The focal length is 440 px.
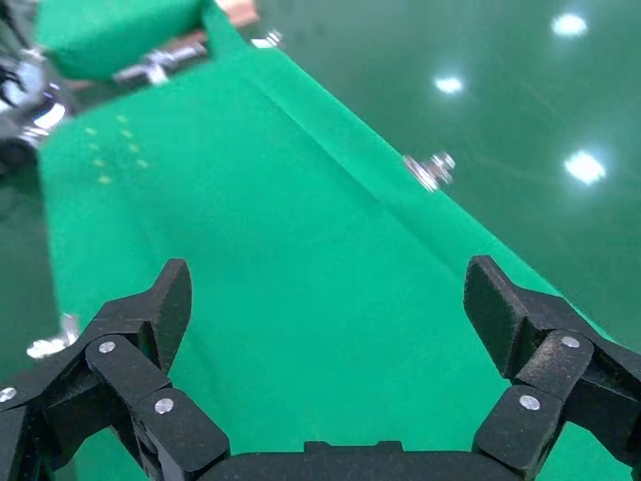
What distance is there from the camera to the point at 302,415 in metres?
0.483

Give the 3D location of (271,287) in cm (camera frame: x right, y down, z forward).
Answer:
(-6.7, 6.4, 59.7)

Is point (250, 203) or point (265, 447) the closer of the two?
point (265, 447)

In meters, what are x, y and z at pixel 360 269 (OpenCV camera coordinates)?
(0.052, 0.039, 0.590)

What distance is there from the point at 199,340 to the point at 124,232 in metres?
0.265

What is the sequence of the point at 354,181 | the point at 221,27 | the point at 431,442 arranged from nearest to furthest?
1. the point at 431,442
2. the point at 354,181
3. the point at 221,27

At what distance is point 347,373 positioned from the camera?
0.505 meters

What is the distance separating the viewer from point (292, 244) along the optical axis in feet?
2.091

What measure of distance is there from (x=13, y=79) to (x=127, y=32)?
687 mm

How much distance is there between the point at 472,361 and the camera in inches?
19.10

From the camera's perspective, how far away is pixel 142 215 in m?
0.731

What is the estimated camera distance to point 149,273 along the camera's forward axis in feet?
2.118

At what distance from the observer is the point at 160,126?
88.9 centimetres

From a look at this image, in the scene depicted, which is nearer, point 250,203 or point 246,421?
point 246,421

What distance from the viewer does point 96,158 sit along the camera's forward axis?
85.7 centimetres

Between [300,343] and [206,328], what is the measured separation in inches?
5.21

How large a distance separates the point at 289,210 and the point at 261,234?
60 millimetres

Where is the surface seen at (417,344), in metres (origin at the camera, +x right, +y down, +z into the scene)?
(0.111, 0.121, 0.511)

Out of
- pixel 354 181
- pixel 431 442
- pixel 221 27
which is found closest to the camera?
pixel 431 442

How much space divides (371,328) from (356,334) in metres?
0.020

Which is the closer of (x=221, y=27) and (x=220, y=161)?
(x=220, y=161)

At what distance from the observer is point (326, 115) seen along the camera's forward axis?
813 millimetres

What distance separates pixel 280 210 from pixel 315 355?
24.9 centimetres
